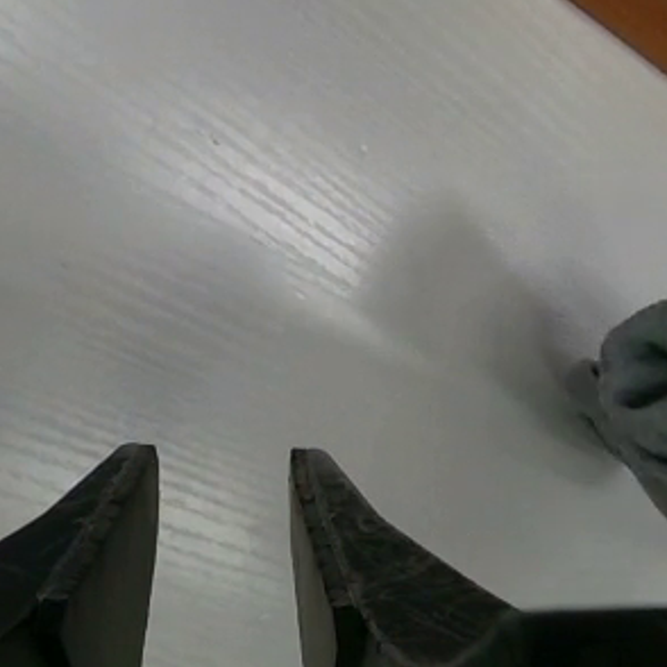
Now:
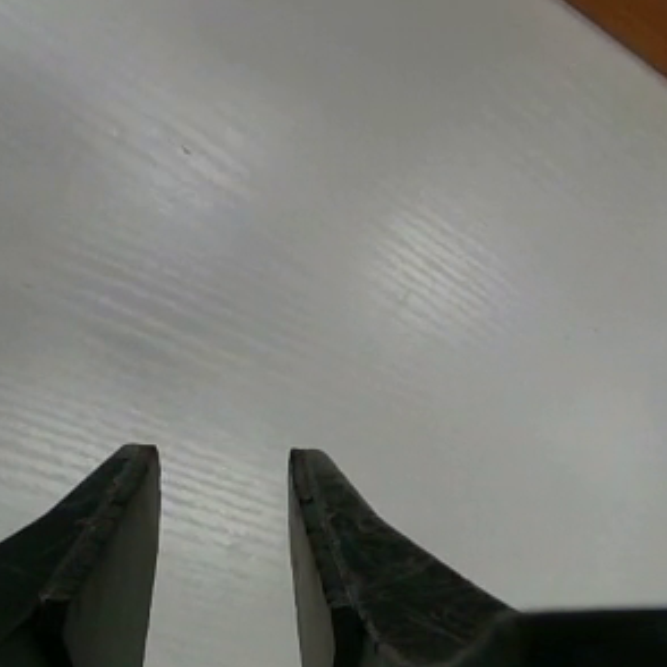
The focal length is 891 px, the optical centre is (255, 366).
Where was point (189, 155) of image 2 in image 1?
[217, 146]
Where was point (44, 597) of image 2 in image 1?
on the gripper
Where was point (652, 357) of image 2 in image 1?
hidden
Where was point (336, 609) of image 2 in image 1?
on the gripper
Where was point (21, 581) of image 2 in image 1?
on the gripper
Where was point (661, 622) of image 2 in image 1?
on the gripper
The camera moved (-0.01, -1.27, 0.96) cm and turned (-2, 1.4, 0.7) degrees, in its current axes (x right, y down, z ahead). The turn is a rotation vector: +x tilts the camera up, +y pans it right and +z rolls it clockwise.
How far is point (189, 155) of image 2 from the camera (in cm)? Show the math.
Match in image 1: (217, 146)
Lens distortion: small
Corrected for the turn = (217, 146) rotated by (2, -1.4, -0.7) degrees = (192, 113)
Disparity in y = 113 - 155 = -42 px
Pixels from centre = 113 - 366 = -253 px
Depth = (focal length * move down - pixels from centre * move ahead) / disparity = (891 * (-1.27) - (-253) * 0.96) / (-42) = (-1131.57 - (-242.88)) / (-42) = -888.69 / (-42) = 21.2 cm
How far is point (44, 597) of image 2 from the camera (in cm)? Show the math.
Match in image 1: it moves with the camera, so can't triangulate
Depth ≈ 8.4 cm
